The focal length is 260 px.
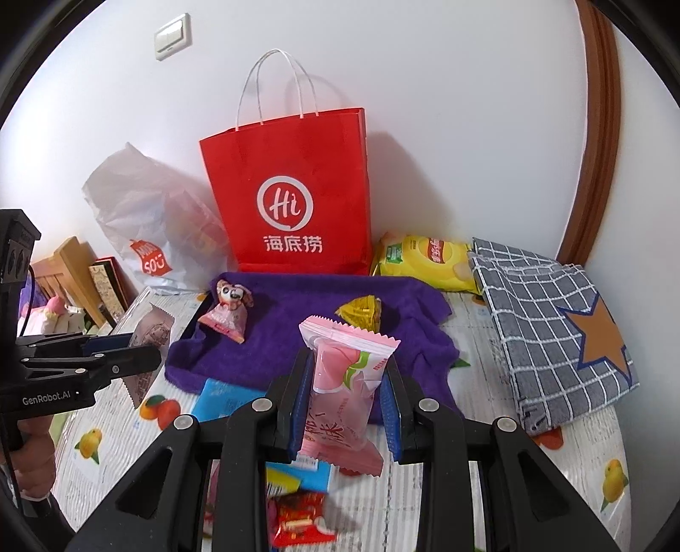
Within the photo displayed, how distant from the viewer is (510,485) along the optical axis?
0.129 feet

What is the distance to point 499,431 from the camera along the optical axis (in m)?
0.058

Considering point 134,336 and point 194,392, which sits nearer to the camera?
point 134,336

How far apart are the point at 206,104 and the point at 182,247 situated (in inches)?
10.35

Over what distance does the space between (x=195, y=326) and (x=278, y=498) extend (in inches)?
10.73

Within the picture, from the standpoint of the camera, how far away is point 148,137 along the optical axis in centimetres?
36.2

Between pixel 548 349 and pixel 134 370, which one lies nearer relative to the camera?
pixel 134 370

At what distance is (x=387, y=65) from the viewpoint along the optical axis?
0.285 meters

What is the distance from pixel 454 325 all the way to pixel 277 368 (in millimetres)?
250

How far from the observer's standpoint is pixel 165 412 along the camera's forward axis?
0.265 metres

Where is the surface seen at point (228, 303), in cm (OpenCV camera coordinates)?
(-16.4, 2.1, 34.4)

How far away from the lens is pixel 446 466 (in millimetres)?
49

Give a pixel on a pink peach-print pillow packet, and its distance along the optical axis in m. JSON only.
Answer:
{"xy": [344, 391], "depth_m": 0.104}

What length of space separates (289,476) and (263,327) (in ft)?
0.773

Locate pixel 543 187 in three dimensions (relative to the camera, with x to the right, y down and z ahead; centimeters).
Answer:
(38.3, -19.5, 36.9)

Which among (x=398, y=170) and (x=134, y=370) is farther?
(x=398, y=170)

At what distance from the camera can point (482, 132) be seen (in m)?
0.335

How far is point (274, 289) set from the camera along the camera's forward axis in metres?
0.423
